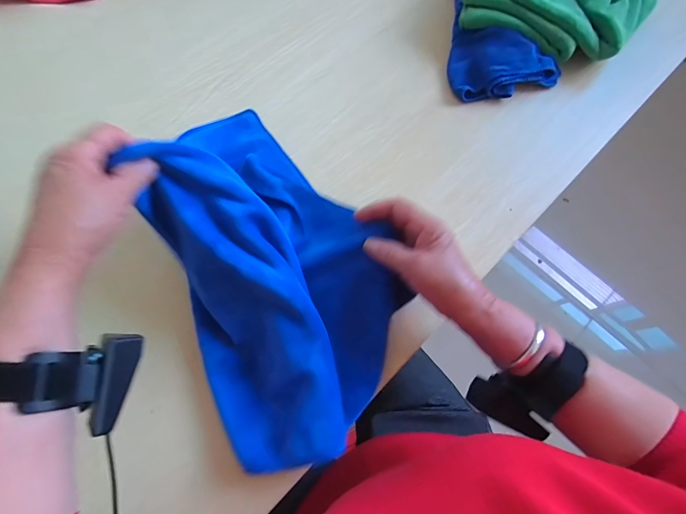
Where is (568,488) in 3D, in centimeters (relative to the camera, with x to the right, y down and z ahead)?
(12.3, 12.7, 19.6)

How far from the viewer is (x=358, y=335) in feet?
1.099

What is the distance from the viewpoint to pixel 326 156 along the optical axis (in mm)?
448

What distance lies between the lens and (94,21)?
0.548m

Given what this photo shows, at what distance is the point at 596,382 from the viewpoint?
28.7cm

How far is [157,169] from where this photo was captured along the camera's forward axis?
30.9 cm

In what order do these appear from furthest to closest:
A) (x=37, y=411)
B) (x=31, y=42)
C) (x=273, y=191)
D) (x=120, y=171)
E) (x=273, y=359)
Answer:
(x=31, y=42) → (x=273, y=191) → (x=273, y=359) → (x=120, y=171) → (x=37, y=411)

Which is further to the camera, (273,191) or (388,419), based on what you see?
(388,419)

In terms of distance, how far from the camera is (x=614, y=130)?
45.7 cm

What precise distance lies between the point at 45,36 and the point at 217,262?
1.742 ft

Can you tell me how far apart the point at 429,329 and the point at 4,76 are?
2.348ft

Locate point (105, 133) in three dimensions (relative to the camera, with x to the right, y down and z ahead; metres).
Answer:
(-0.184, -0.096, 0.279)

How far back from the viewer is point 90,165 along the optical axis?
261 mm

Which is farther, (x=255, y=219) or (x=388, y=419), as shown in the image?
(x=388, y=419)

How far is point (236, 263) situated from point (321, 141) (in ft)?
0.709

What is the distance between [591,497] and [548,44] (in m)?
0.509

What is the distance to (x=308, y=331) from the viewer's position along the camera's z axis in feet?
1.050

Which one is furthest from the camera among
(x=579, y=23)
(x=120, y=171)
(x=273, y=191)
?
(x=579, y=23)

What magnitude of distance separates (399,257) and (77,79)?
613 mm

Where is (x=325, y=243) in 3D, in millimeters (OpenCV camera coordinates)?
(-18, -14, 356)

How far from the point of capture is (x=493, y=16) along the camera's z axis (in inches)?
17.96

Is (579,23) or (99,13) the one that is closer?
(579,23)

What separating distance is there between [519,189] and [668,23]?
18.61 inches
